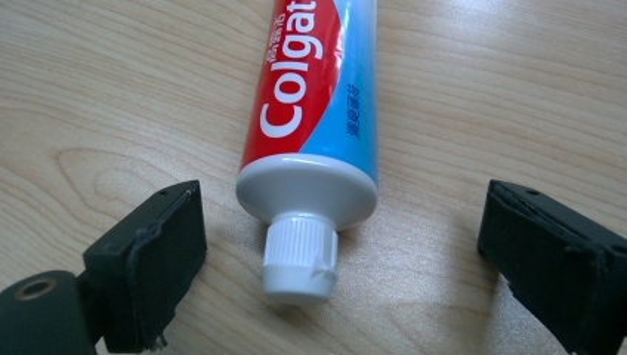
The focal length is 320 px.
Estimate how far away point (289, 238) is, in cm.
7.4
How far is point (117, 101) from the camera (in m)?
0.13
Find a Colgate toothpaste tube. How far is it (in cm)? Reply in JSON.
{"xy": [308, 173], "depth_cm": 7.3}
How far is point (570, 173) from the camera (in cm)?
11.2
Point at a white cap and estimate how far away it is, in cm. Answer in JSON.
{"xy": [300, 241], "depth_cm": 7.3}
